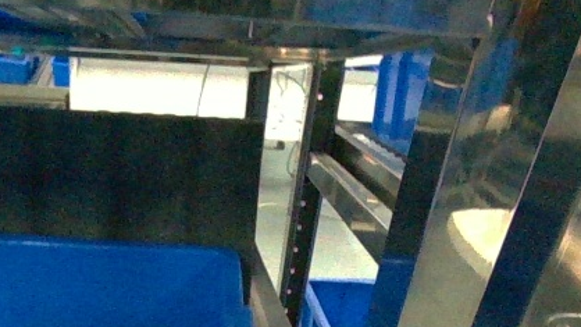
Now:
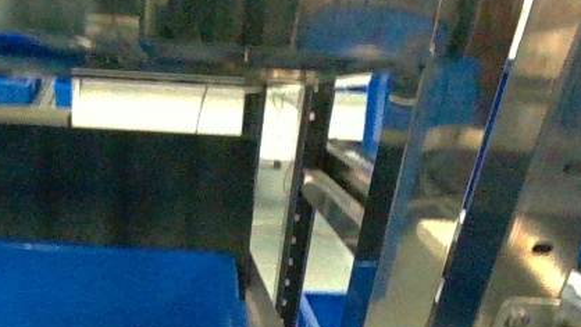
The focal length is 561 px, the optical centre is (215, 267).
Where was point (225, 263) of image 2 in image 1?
[228, 258]
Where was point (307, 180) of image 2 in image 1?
[314, 163]
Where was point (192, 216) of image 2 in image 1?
[192, 208]
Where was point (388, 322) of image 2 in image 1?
out of view
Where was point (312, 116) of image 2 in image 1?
[320, 96]
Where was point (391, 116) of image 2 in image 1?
[433, 100]
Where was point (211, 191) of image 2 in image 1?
[213, 181]
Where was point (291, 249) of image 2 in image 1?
[296, 237]
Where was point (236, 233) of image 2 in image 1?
[240, 223]
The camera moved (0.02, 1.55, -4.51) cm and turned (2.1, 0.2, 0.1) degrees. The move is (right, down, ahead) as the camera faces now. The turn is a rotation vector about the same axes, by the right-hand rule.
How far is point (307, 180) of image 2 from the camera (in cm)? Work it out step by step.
Same point in image 1: (314, 163)
Lens distortion: small
Corrected for the turn = (314, 163) rotated by (-2.1, -0.2, -0.1) degrees = (311, 184)
Shift in x = 311 - 307 = 4 px, too small to triangulate
Depth by eye ≈ 89.9 cm
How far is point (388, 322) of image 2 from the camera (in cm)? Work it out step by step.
Same point in image 1: out of view, so can't triangulate
Depth by eye ≈ 30.4 cm
